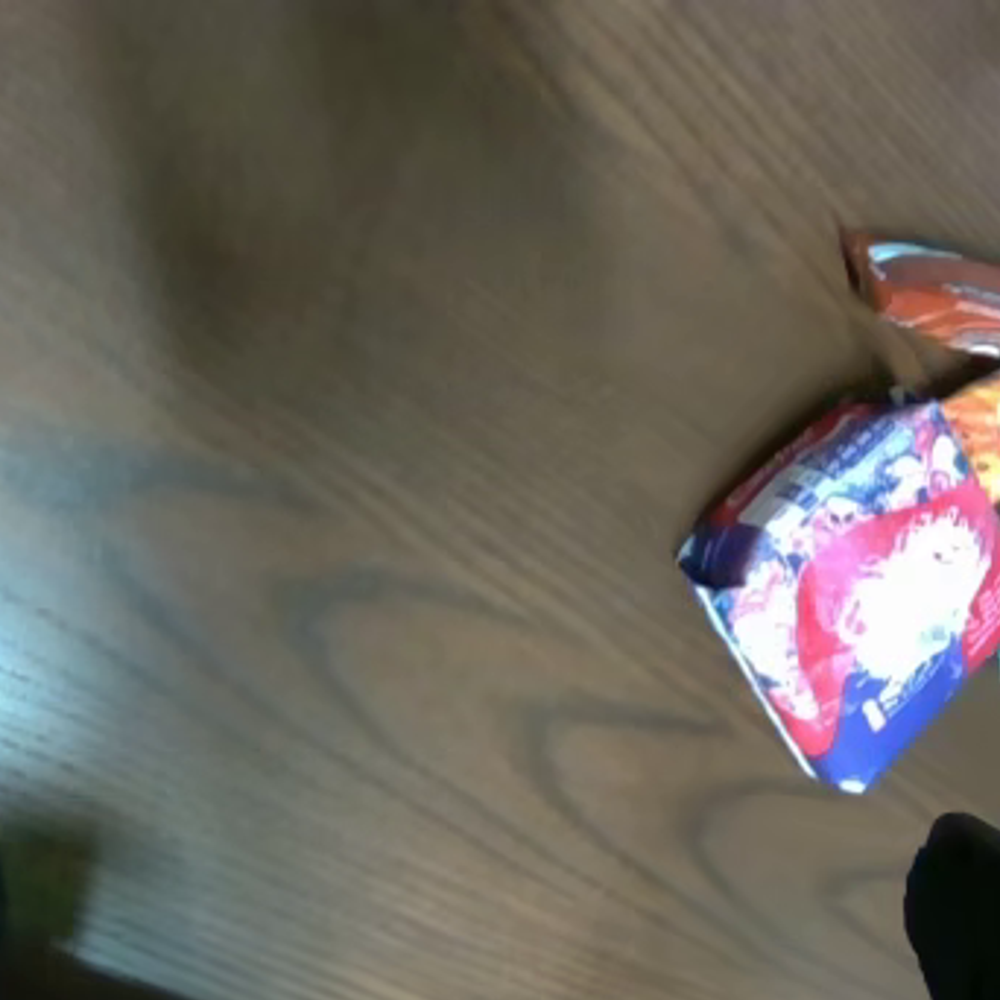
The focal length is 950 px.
Report the depth value at the crinkled red packet at (983,308).
[1] 0.417 m
[2] 0.612 m
[3] 0.898 m
[4] 0.284 m
1
The gripper needs to line up with the crinkled red packet at (983,308); what side-to-side move does that take?
[1] right by 0.234 m
[2] left by 0.234 m
1
